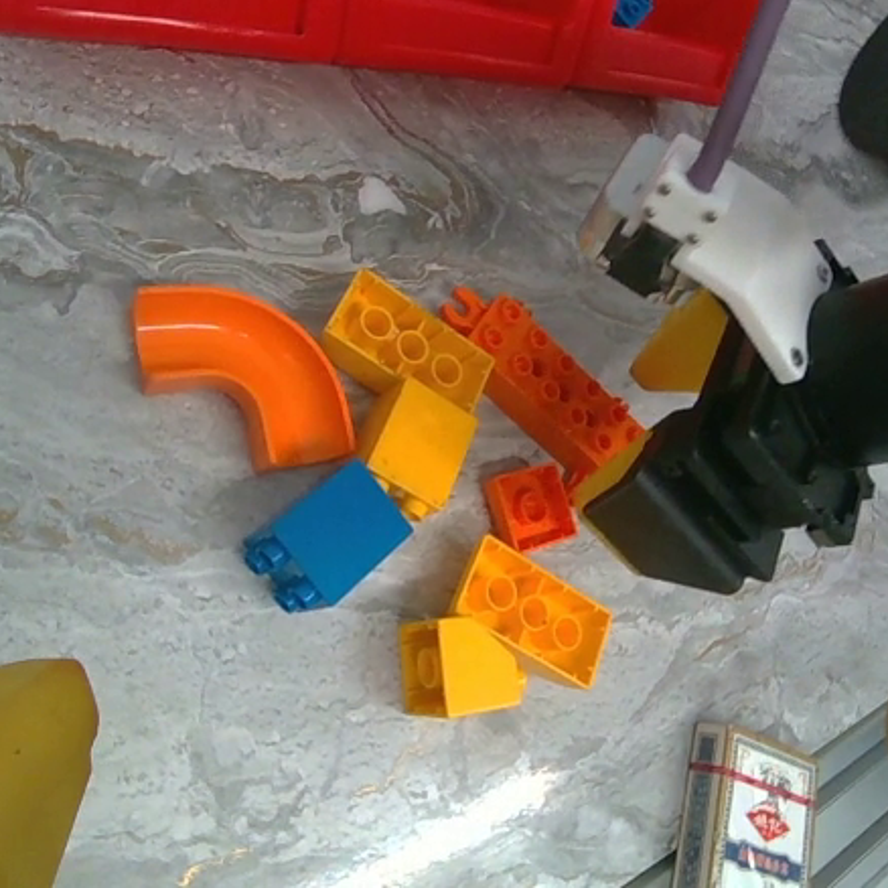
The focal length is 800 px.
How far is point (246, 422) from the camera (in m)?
0.278
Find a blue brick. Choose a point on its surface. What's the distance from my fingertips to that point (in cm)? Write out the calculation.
Where the fingertips would meet: at (486, 701), depth ≈ 9.3 cm
Blue brick: at (329, 542), depth ≈ 25.0 cm
Forward = object depth - fingertip depth = 25.0 - 9.3 = 15.7 cm
Right of the fingertips ≈ -4.7 cm
Down from the fingertips ≈ 0.9 cm
Straight-line distance = √(forward² + right² + down²) = √(15.7² + (-4.7)² + 0.9²) = 16.4 cm
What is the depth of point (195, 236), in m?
0.289
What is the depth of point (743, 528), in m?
0.246
